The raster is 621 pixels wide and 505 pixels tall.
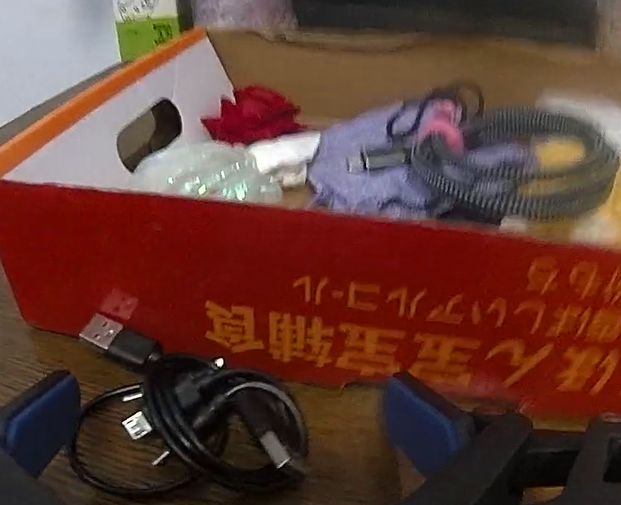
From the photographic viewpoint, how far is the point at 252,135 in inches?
11.87

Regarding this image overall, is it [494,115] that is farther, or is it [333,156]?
[333,156]

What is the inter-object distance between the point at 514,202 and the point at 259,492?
12.7 cm

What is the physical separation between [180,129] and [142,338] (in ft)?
0.493

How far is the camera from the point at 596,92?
0.309m

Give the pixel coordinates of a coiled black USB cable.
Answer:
(197,418)

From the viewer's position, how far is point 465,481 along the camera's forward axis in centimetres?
7.2

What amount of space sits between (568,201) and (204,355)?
0.139 m

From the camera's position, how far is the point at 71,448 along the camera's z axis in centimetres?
15.5

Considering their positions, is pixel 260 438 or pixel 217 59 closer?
pixel 260 438

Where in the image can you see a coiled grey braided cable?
[532, 173]

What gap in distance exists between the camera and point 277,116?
0.314 metres

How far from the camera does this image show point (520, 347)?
0.495ft

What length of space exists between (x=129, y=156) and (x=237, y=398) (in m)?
0.154

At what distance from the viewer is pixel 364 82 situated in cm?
34.3

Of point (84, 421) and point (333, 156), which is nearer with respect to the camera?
point (84, 421)

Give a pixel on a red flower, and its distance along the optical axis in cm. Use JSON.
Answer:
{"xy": [257, 113], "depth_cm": 30.6}

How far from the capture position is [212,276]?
161mm

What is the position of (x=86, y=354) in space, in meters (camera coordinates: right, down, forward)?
(-0.084, 0.039, 0.194)

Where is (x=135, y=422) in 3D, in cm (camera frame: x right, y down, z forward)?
(-5.5, 5.5, 16.4)
